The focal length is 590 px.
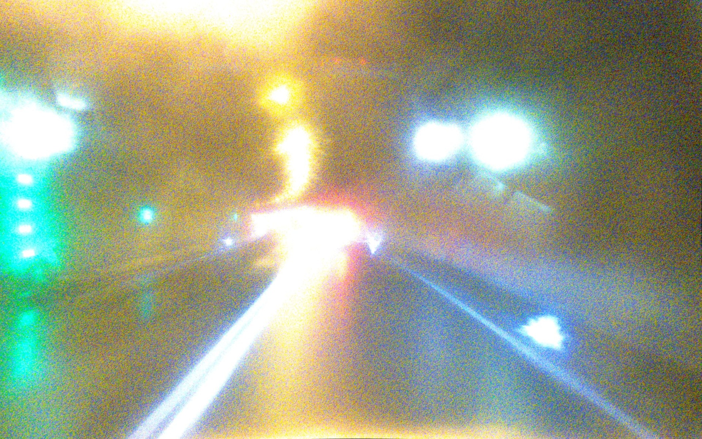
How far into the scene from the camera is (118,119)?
16.3 meters

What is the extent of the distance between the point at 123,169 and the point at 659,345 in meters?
15.8

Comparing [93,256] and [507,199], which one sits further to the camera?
[93,256]

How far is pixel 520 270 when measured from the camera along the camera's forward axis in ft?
39.2

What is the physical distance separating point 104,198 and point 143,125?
3011 millimetres

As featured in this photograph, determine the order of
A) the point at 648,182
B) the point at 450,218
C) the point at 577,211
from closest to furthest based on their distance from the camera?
the point at 648,182 < the point at 577,211 < the point at 450,218

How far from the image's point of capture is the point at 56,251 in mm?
13363

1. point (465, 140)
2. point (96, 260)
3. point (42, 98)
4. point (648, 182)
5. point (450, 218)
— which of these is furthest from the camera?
point (450, 218)

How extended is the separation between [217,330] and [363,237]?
21679mm

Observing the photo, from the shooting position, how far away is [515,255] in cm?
1269

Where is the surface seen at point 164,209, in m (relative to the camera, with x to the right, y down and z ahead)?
(-7.10, -0.23, 21.78)

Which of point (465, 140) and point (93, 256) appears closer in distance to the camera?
point (93, 256)

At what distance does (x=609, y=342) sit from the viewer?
6.96 metres

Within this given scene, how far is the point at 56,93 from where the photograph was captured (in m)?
12.9

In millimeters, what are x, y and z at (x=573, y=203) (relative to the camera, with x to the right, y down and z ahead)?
(3650, -205, 9941)

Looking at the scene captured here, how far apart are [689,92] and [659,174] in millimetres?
1133

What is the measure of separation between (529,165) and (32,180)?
34.4 feet

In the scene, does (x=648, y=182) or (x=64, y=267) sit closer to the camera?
(x=648, y=182)

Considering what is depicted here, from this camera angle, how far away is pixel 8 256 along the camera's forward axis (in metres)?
11.5

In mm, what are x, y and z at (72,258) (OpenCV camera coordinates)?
(-6811, 960, 14151)

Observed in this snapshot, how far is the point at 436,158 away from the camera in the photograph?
2006 centimetres

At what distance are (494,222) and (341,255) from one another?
606 inches

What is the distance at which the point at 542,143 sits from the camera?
37.3ft
